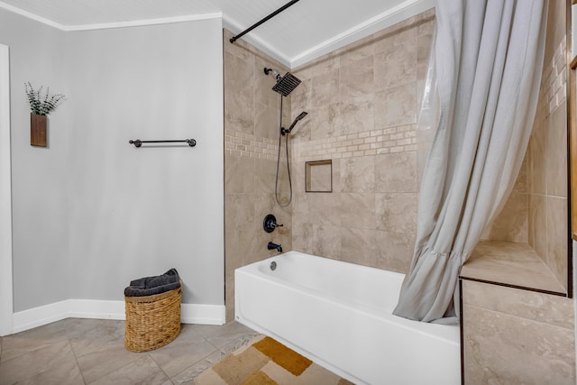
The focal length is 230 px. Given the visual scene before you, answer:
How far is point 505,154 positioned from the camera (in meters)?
0.86

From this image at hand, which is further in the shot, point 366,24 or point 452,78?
point 366,24

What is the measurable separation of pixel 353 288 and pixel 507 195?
119 centimetres

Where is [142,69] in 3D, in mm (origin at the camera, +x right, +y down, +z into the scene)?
(-1124, -947, 1781)

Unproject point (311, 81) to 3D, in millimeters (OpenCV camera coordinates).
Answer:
(221, -1068, 2221)

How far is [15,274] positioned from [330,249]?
235cm

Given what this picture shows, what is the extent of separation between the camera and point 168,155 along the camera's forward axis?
177 cm

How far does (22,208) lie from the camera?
1.64 metres

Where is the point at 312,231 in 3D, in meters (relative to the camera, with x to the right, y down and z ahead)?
(0.23, 0.38, 2.24)

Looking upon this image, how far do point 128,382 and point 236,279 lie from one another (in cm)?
79

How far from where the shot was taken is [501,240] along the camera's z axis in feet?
4.45

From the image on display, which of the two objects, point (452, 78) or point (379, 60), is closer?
point (452, 78)

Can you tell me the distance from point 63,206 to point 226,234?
1293mm

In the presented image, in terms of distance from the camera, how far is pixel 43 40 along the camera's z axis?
5.63ft

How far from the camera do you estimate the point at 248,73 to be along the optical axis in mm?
1954

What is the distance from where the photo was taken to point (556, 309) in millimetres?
699

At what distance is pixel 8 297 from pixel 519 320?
2809mm

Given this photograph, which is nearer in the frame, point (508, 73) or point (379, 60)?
point (508, 73)

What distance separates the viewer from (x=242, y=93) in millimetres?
1898

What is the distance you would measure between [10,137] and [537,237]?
125 inches

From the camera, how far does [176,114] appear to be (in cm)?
177
